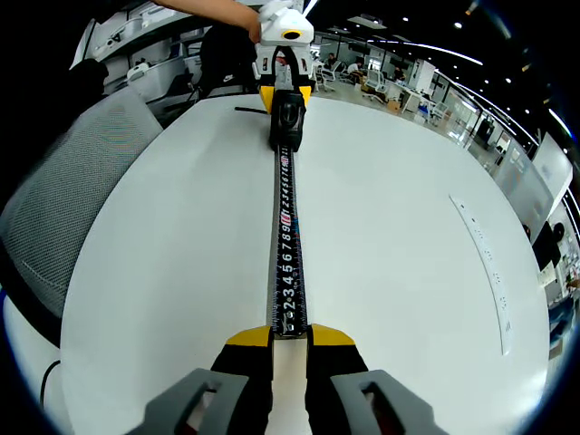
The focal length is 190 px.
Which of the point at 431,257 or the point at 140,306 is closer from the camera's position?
the point at 140,306

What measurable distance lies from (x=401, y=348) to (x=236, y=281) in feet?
0.491

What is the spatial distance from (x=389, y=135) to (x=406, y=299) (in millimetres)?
336

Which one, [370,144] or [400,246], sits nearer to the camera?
[400,246]

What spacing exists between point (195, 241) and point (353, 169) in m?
0.212

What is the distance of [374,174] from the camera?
9.39 inches

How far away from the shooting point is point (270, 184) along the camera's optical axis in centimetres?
21.0

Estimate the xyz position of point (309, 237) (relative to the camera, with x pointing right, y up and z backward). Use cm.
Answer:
(1.6, -0.6, -17.4)

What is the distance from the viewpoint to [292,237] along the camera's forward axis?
16.7cm

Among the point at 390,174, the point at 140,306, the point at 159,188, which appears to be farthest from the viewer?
the point at 390,174

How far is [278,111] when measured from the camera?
0.231 m

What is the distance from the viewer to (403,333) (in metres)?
0.126

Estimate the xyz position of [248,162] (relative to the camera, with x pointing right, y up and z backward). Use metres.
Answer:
(-0.055, 0.088, -0.231)

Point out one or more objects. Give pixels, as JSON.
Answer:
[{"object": "mesh chair", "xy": [63, 208]}]

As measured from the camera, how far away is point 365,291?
0.148 metres

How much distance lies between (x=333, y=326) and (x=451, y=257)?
173 mm

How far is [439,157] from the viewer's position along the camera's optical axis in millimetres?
318

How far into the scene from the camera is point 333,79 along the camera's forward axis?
379.7 cm
